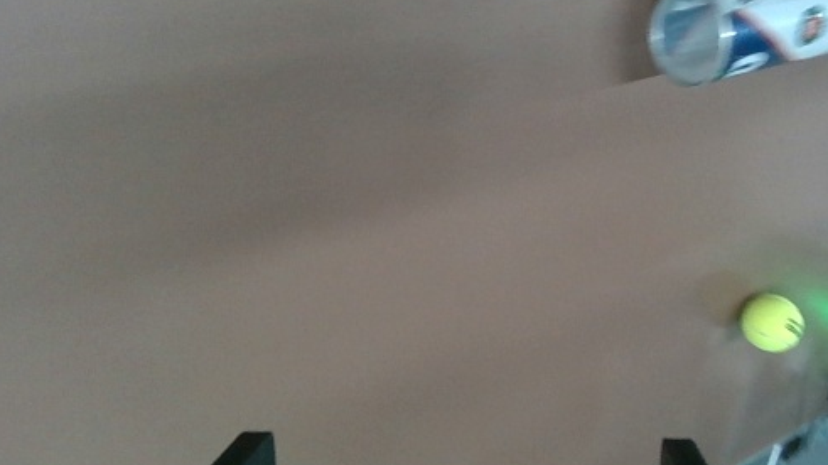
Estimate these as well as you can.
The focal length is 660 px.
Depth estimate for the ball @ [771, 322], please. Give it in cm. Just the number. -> 75.1
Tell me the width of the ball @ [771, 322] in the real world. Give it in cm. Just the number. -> 6.9
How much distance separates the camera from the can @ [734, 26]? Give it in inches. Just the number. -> 18.4
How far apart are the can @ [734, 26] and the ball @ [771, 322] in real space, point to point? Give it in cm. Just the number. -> 40.6
